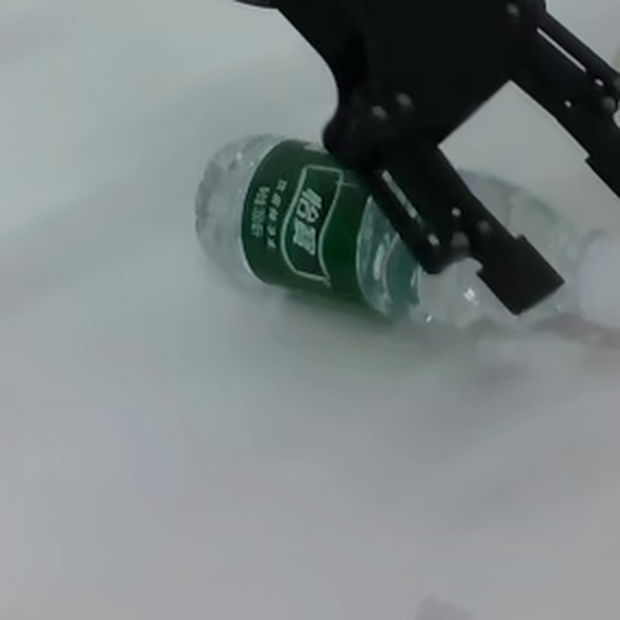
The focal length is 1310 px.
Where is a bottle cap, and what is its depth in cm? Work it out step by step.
Position in the image: (618, 275)
Edge pixels: (618, 236), (618, 329)
Size in pixels = 329 - 236 = 93 px
Real size ~ 3.2 cm
Distance from the camera = focal length * real size / size in pixels = 1310 * 3.2 / 93 = 45.1 cm
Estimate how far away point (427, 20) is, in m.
0.371
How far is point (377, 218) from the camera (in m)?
0.475
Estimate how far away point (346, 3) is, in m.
0.369
